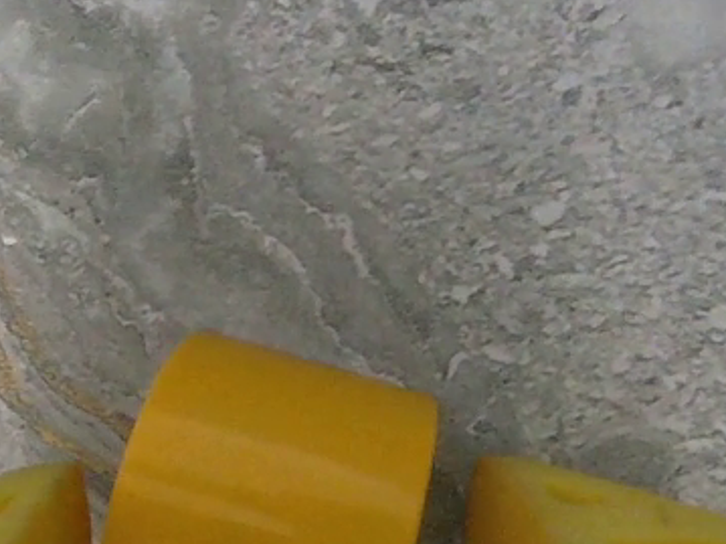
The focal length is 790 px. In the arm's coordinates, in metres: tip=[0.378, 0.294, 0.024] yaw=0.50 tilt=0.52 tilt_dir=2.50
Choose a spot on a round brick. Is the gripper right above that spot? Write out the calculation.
Round brick: at (271, 451)
Where the gripper would land: (282, 498)
Offset right in the image ≈ 0.003 m
Offset up in the image ≈ 0.010 m
Image right, in the arm's axes = (cos(yaw), sin(yaw)) = (cos(0.50), sin(0.50)) = (0.878, 0.479)
Image up, in the arm's axes = (-sin(yaw), cos(yaw)) = (-0.479, 0.878)
Move = offset right · image right + offset up · image up = 0.003 · (0.878, 0.479) + 0.010 · (-0.479, 0.878) = (-0.002, 0.010) m
New position = tip + move = (0.378, 0.294) + (-0.002, 0.010) = (0.376, 0.304) m
Length of the move = √((-0.002)² + 0.010²) = 0.010 m
Lined up (within 0.02 m)? 0.010 < 0.02, so yes
